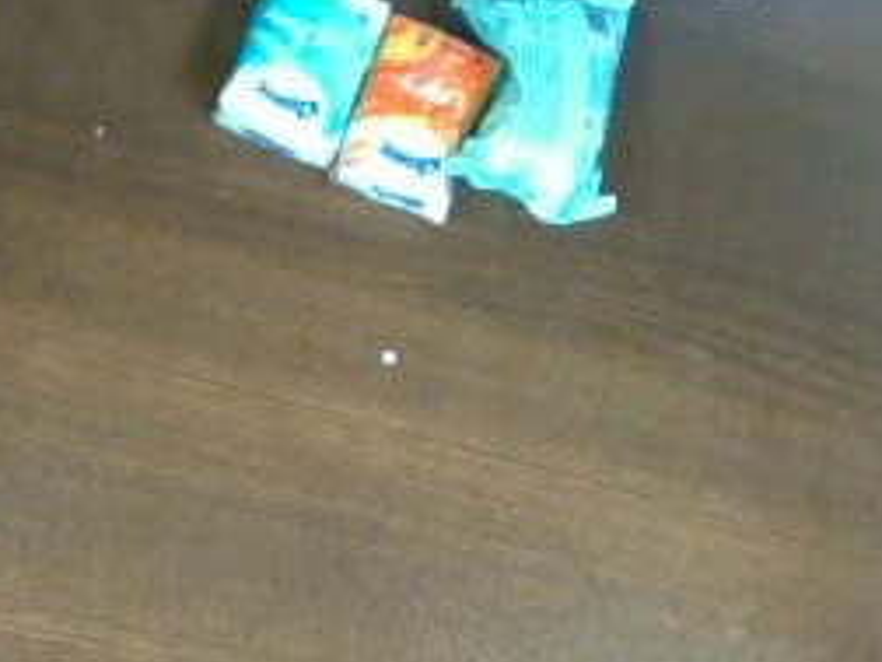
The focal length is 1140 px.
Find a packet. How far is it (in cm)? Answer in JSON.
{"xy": [432, 78], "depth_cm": 46.9}
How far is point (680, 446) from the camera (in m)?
0.492
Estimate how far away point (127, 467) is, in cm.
44.2
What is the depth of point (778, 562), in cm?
48.8
